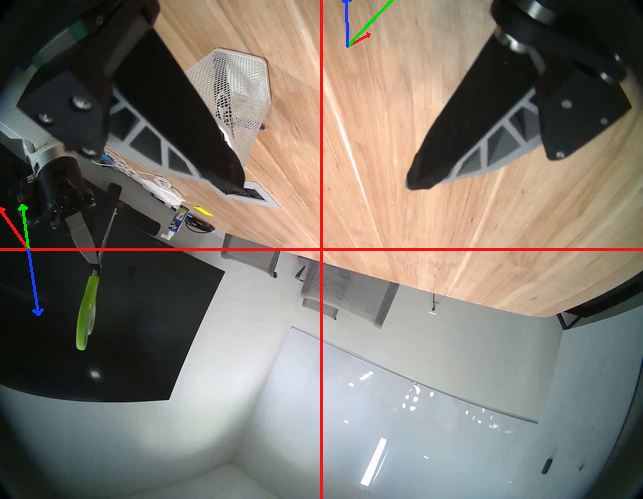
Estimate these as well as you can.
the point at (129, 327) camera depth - 1.14 m
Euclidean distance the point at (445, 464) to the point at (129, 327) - 2.74 m
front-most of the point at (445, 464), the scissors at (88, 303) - the scissors at (88, 303)
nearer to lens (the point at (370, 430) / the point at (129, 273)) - the point at (129, 273)
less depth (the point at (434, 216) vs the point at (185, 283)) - the point at (434, 216)
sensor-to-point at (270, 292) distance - 2.39 m
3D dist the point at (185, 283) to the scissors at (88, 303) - 1.25 m
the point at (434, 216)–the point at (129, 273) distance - 1.36 m
